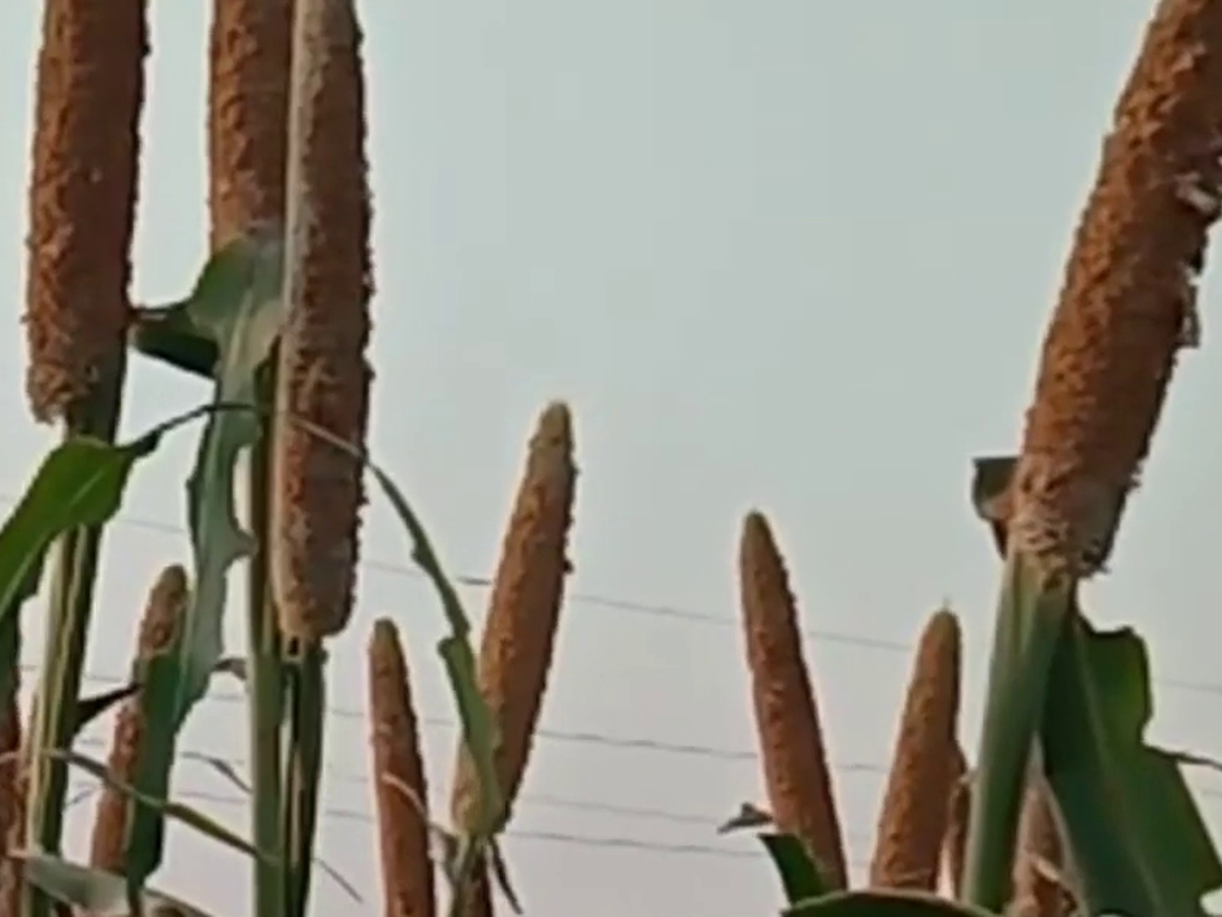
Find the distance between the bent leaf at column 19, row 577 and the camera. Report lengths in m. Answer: Its depth is about 1.85 meters.
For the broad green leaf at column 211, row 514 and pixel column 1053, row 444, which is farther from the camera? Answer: Looks like the broad green leaf at column 211, row 514.
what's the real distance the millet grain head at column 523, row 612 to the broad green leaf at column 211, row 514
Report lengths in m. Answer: I'd say 0.28 meters.
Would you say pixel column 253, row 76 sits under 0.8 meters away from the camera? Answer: nope
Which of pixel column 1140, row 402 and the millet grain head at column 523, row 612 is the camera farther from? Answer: The millet grain head at column 523, row 612 is farther.
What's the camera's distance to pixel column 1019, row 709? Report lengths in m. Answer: 1.66 meters from the camera.
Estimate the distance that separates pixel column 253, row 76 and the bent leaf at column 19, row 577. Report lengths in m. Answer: I'd say 0.23 meters.
